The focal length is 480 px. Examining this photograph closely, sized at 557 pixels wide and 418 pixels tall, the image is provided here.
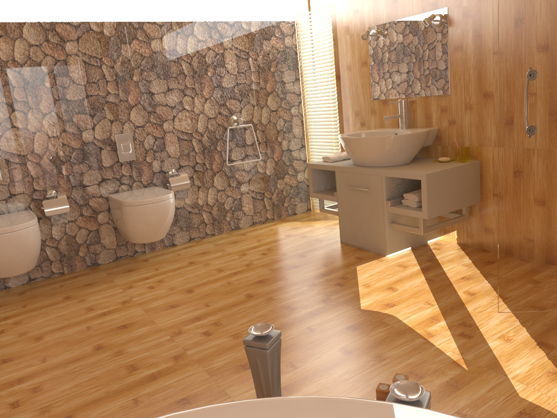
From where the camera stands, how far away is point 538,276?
2.13m

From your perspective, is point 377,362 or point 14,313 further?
point 14,313

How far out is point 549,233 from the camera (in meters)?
2.08

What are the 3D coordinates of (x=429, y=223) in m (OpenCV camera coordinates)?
(1.04, 0.10, 3.31)

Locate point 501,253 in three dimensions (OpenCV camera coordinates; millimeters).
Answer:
(983, 198, 2123)

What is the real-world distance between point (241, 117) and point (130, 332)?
2.17m

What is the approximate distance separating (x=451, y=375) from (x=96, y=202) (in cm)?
267

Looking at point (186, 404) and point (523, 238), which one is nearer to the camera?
point (186, 404)

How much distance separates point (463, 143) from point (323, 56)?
66.6 inches

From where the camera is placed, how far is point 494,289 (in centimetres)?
249

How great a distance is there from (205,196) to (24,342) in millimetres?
1832

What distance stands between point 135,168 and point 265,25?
1620 mm

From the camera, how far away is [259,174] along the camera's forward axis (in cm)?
420

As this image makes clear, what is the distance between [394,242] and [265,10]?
88.3 inches

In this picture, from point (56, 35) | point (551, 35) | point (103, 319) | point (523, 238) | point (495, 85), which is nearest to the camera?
point (551, 35)

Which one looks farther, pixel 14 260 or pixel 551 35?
pixel 14 260

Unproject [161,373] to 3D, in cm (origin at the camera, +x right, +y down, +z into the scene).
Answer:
(-49, 69, 202)

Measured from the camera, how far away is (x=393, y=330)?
2.18 meters

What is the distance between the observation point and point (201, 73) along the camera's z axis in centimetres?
379

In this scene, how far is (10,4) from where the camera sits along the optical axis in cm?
304

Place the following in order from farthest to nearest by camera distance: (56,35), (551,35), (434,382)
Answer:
(56,35), (551,35), (434,382)

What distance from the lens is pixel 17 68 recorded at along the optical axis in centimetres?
311

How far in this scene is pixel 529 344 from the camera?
196cm
